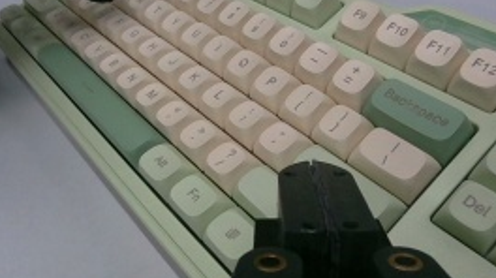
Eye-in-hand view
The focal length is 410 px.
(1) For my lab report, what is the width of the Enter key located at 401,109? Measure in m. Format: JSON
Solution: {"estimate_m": 0.018}
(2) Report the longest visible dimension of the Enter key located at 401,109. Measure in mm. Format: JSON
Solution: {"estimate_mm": 36}
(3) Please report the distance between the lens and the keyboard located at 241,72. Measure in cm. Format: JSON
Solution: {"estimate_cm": 17.8}
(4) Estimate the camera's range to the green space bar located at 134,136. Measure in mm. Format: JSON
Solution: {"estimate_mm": 174}
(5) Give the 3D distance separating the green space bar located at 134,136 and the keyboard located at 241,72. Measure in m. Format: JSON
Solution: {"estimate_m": 0.053}
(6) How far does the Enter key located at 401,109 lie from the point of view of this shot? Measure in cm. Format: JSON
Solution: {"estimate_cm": 14.4}
